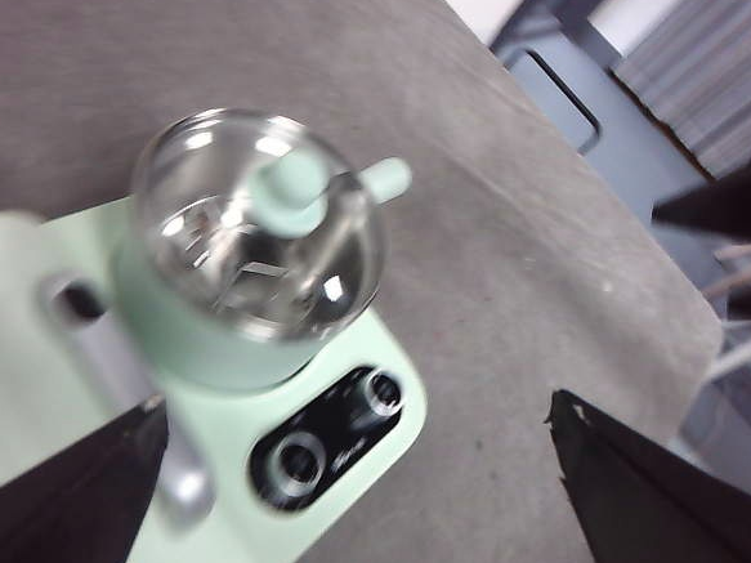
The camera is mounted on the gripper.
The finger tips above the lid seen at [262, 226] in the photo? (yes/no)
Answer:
No.
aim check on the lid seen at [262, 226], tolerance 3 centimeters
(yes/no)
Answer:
No.
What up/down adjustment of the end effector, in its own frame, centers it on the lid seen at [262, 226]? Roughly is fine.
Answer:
Down 2 centimeters.
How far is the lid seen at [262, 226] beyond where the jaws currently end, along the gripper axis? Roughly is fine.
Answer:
21 centimeters.
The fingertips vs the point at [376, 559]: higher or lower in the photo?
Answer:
Higher.
